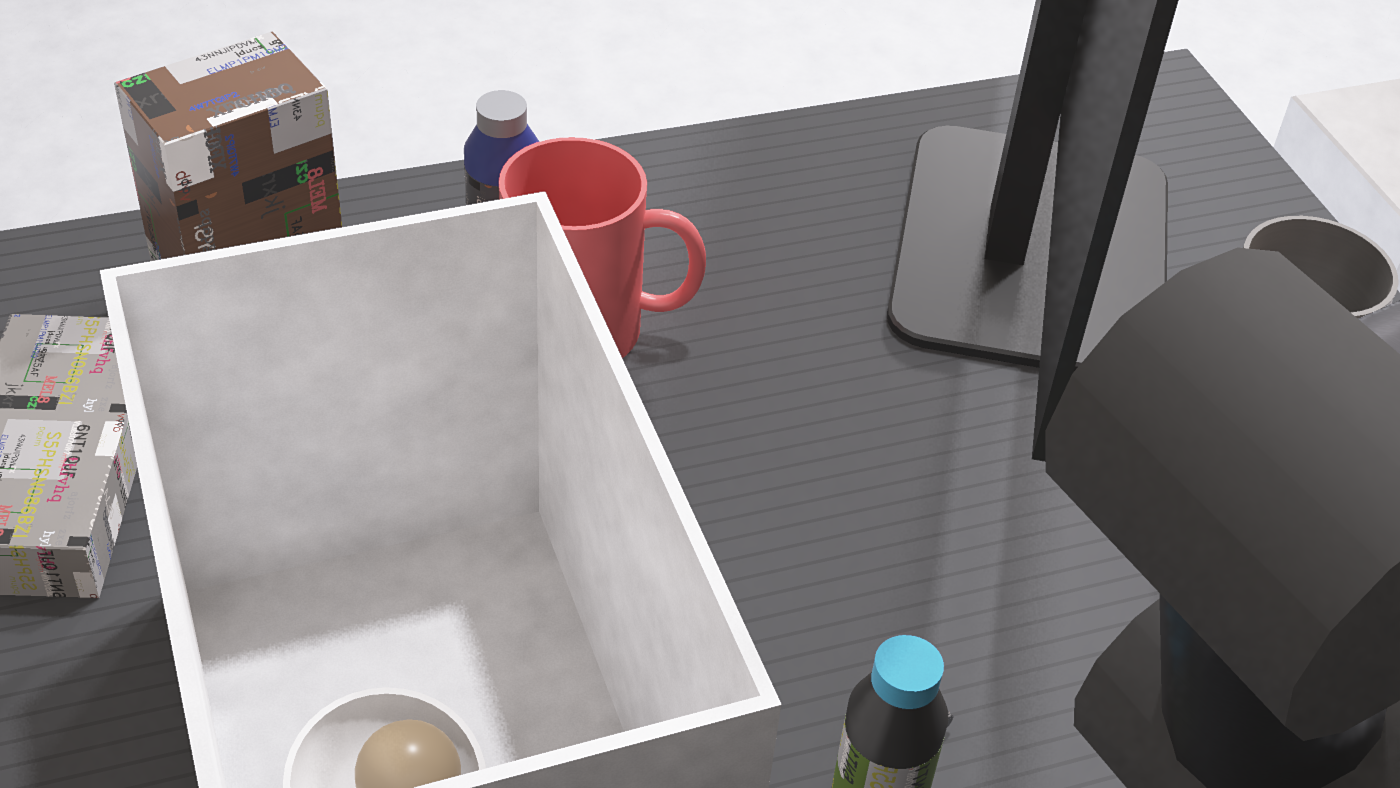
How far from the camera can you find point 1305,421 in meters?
0.51

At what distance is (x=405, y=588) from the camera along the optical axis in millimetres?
950

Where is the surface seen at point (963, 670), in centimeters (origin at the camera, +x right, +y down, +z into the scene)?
(13.6, 14.2, 93.7)

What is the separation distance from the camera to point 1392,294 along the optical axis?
1.02 meters

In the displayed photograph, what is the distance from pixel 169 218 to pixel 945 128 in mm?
527

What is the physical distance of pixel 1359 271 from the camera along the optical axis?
106.9cm

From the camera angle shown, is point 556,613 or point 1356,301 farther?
point 1356,301

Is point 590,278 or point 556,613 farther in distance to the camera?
point 590,278

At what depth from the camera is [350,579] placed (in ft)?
3.12

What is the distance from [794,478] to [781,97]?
187.4 centimetres

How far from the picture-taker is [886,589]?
3.188 ft

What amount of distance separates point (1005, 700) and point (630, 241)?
1.067 ft

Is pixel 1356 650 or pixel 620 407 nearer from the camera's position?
pixel 1356 650

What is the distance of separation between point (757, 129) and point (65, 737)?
2.020ft

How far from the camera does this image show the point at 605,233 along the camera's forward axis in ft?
3.29

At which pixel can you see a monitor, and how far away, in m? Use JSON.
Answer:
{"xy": [990, 230], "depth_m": 1.136}

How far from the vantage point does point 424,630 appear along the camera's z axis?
3.057ft

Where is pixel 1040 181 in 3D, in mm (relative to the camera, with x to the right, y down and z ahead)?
(206, -129, 1103)
